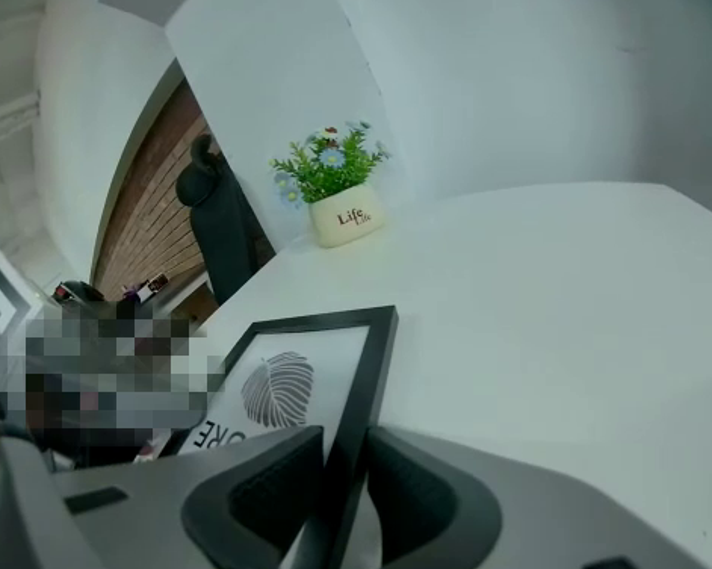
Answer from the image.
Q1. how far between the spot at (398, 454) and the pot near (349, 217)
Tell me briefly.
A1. That's roughly 0.331 meters.

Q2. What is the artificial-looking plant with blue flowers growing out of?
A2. The flowers and leaves are in a cream pot with the word "Life" on it.

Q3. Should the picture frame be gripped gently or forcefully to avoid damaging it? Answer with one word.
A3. Gently

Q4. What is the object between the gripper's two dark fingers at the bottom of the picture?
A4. It is a black picture frame with a leaf print in it.

